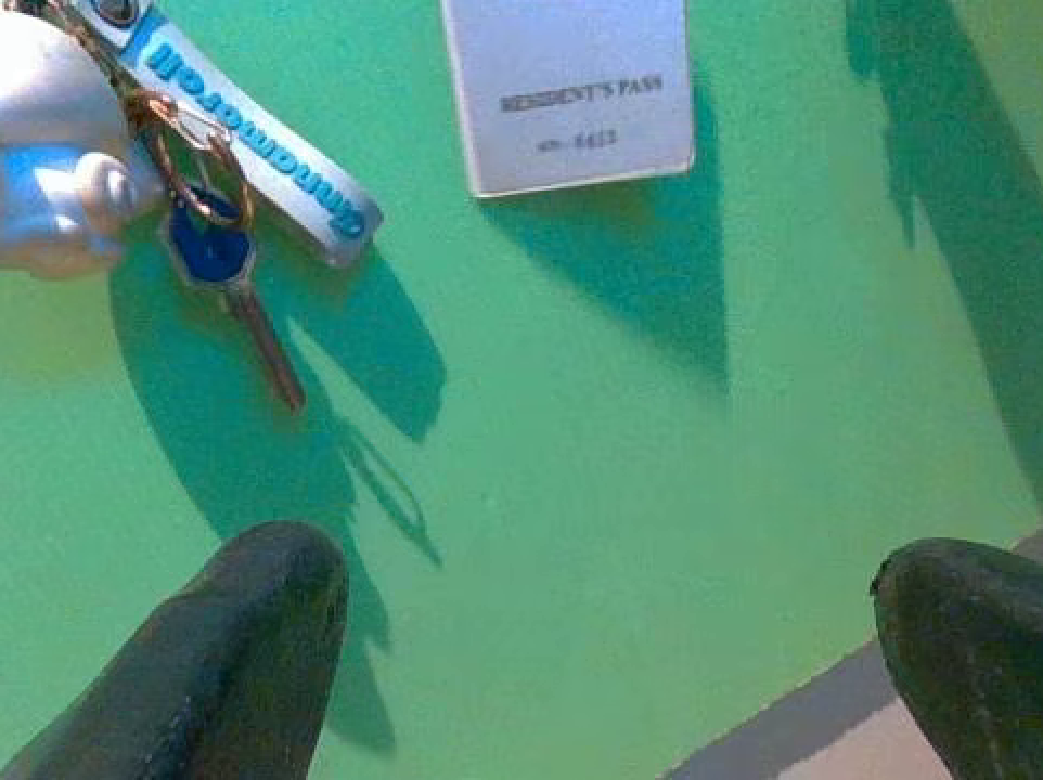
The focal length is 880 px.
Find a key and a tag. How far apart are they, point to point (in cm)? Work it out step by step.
Key: pixel (215, 258), depth ≈ 16.8 cm
Tag: pixel (573, 70), depth ≈ 18.1 cm
Difference across the image ≈ 8.2 cm
Depth difference = 18.1 − 16.8 = 1.3 cm
Total distance = √(difference across the image² + depth difference²) = √(8.2² + 1.3²) = 8.3 cm
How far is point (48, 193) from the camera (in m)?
0.129
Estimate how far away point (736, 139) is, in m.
0.225
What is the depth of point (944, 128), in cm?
25.2
